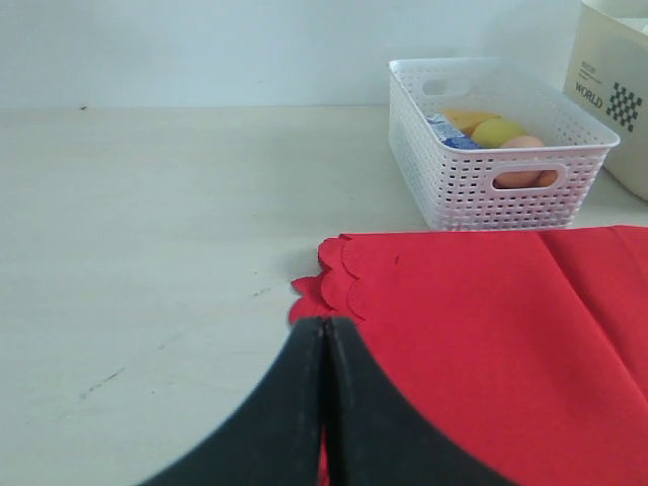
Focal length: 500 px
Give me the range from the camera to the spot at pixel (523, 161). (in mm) 385 millimeters.
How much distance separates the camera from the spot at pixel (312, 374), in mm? 89 millimeters.
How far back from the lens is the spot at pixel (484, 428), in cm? 28.3 centimeters.
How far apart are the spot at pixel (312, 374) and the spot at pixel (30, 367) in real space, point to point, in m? 0.303 meters.
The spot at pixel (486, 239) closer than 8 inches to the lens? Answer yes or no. No.
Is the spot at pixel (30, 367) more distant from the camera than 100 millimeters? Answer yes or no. Yes.
